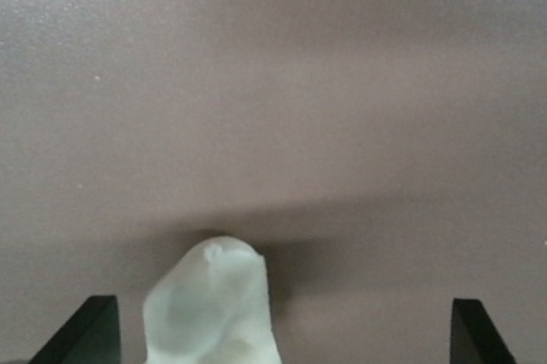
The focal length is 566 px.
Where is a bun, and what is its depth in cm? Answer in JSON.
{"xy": [211, 363], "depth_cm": 16.0}
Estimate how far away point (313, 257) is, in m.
0.197
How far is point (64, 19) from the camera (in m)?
0.174
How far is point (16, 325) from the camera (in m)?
0.195
